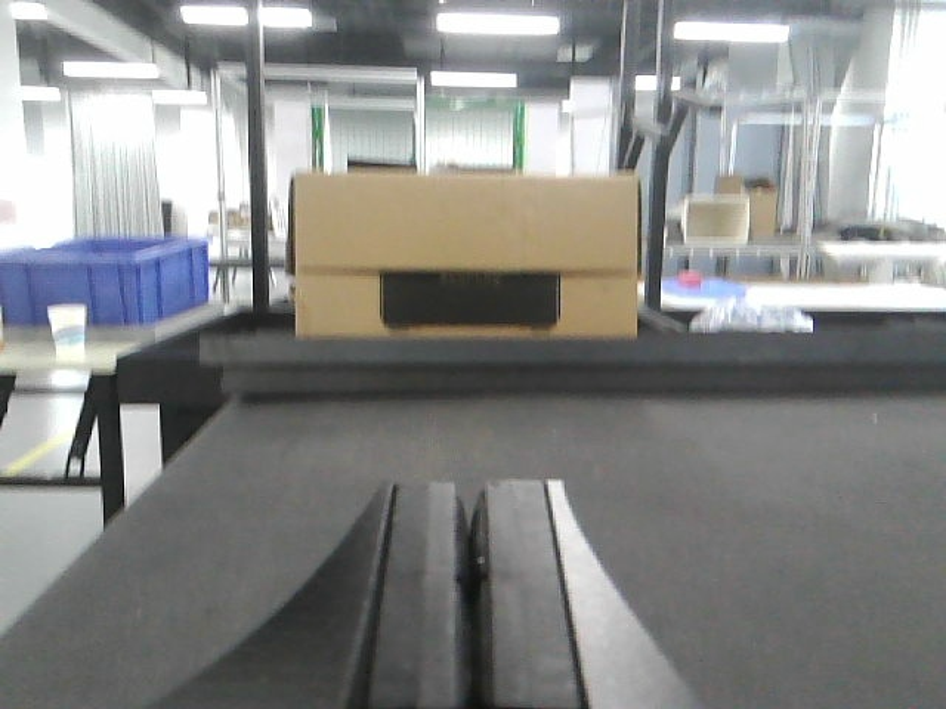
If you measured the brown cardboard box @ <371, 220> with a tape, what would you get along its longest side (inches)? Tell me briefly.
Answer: 17.3 inches or so.
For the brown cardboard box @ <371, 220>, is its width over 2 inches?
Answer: yes
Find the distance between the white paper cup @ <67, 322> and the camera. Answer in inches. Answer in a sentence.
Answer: The white paper cup @ <67, 322> sits about 53.3 inches away.
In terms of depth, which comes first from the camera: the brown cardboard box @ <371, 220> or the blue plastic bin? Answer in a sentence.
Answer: The brown cardboard box is nearer.
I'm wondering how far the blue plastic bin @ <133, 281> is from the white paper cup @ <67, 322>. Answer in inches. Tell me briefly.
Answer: About 5.7 inches, straight-line.
